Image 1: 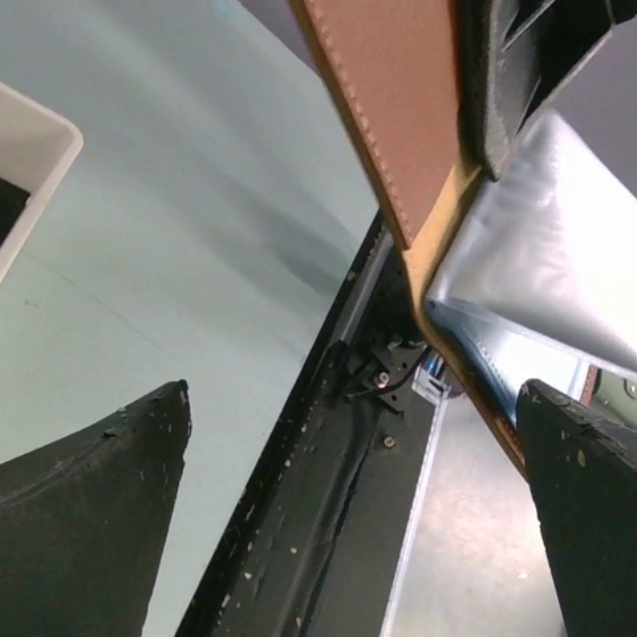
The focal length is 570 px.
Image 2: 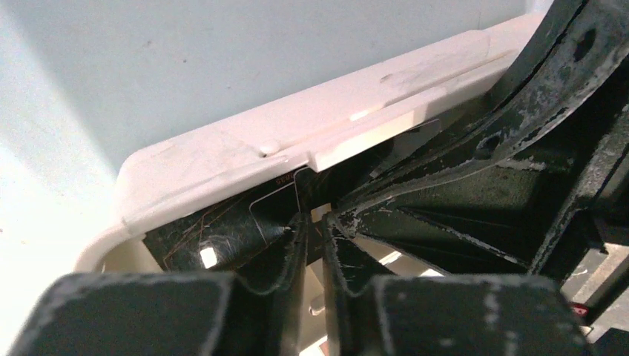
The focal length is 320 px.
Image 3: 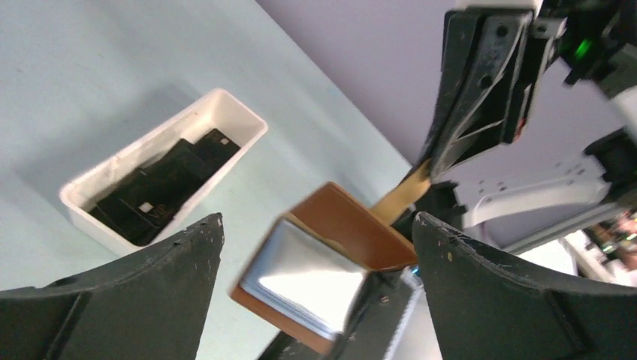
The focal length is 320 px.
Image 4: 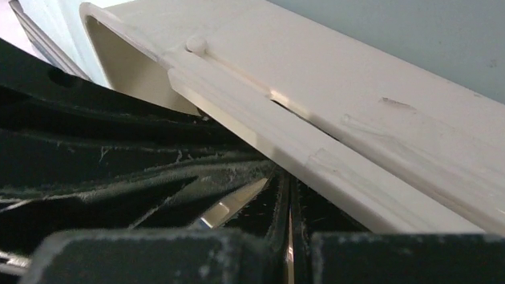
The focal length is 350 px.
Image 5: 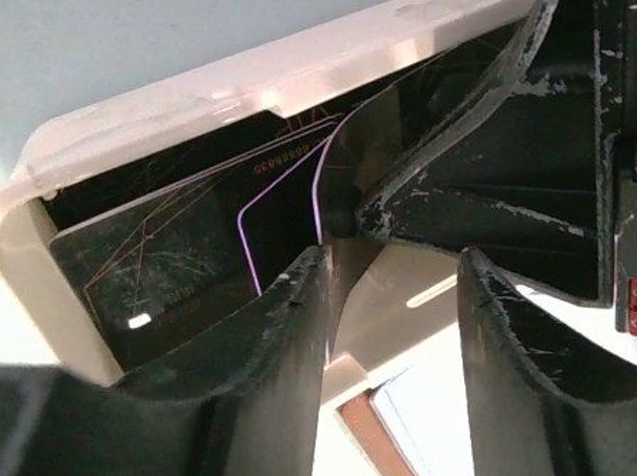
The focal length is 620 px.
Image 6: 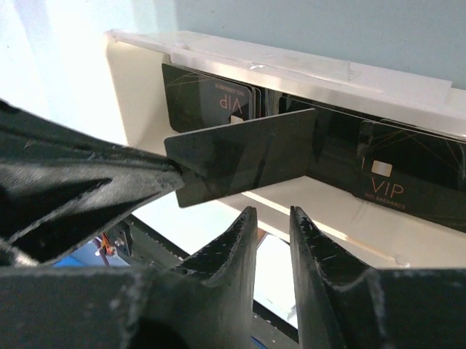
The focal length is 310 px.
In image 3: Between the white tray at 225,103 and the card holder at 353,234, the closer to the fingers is the card holder.
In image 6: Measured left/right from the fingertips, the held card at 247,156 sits 1.5 cm to the left.
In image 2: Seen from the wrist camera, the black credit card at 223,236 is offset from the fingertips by 3.8 cm to the left.
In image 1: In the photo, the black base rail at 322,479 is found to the left of the gripper.
